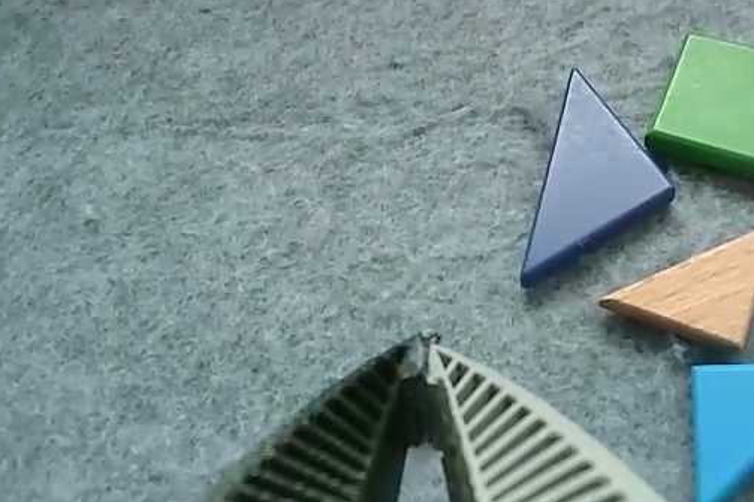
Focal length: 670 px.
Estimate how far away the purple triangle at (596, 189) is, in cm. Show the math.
Physical span ≈ 3.1 cm
Endpoints: (545, 177), (664, 206)
Apparent span = √((664 - 545)² + (206 - 177)²) = 122 px
Depth = focal length · physical span / apparent span = 670 · 3.1 / 122 = 17.0 cm
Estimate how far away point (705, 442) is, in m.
0.149
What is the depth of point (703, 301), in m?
0.159
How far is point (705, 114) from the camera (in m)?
0.176
